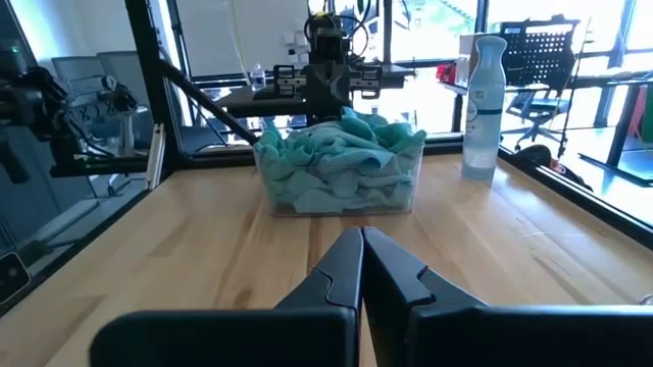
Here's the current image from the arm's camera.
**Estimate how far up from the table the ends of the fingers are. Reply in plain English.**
The drop is 18.8 centimeters.

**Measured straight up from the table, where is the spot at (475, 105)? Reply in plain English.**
Its height is 13.4 centimeters.

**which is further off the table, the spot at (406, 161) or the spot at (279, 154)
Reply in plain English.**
The spot at (279, 154) is higher.

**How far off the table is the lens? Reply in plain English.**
The camera is at 24.9 centimeters.

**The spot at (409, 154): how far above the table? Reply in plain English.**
It's 9.1 centimeters up.

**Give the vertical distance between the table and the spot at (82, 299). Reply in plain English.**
Its height is 0.0 centimeters.

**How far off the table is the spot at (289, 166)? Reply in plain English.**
It's 8.4 centimeters up.

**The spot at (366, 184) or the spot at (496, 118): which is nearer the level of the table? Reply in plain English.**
It's the spot at (366, 184).

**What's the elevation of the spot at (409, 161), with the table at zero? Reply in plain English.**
It's 7.9 centimeters up.

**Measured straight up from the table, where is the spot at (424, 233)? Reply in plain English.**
It's 0.0 centimeters up.

